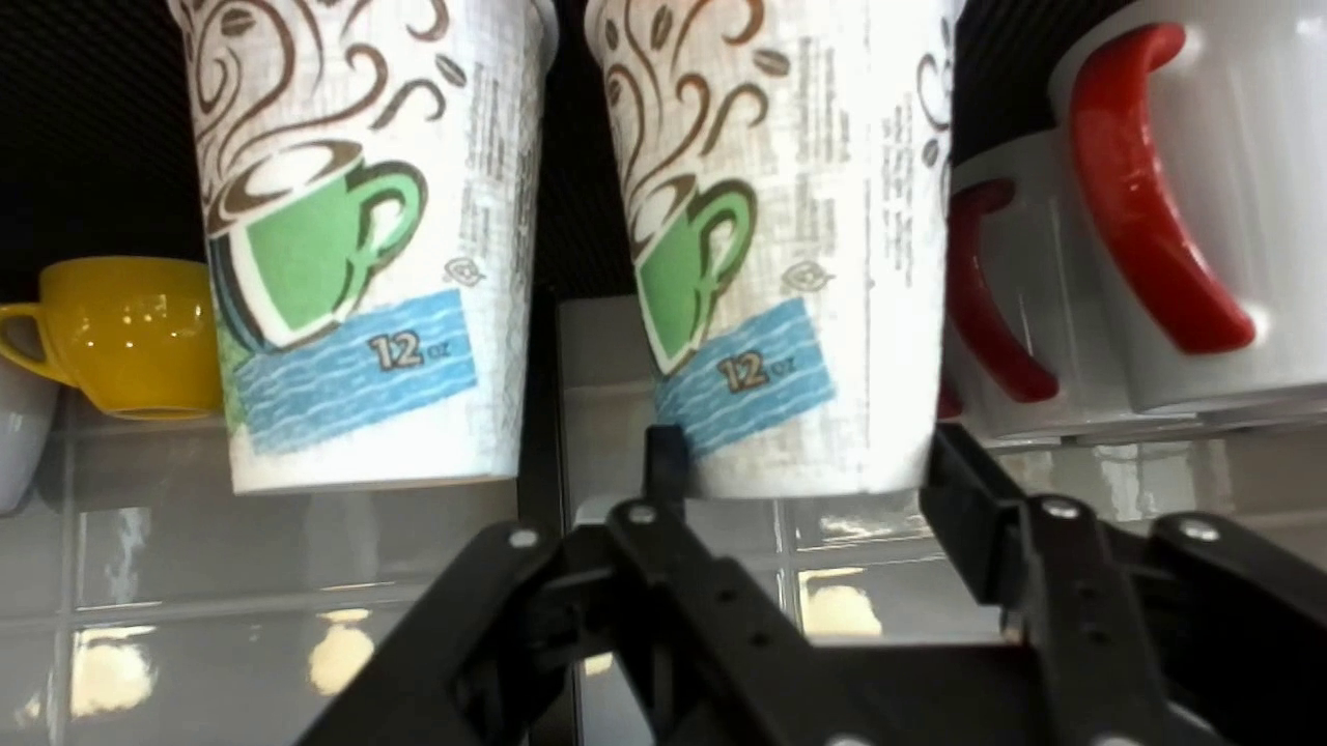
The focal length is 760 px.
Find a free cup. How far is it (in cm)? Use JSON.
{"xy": [372, 248], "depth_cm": 14.4}
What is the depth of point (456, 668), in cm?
8.9
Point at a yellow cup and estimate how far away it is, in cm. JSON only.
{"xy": [135, 337], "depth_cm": 33.1}
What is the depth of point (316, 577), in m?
0.422
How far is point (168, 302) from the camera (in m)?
0.333
